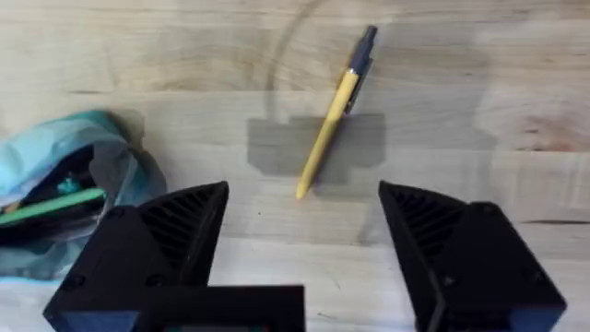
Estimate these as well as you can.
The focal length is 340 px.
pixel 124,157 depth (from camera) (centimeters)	28
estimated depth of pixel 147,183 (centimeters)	31
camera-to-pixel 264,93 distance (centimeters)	27
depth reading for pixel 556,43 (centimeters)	23
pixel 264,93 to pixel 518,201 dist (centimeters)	22
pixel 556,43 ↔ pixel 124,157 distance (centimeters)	33
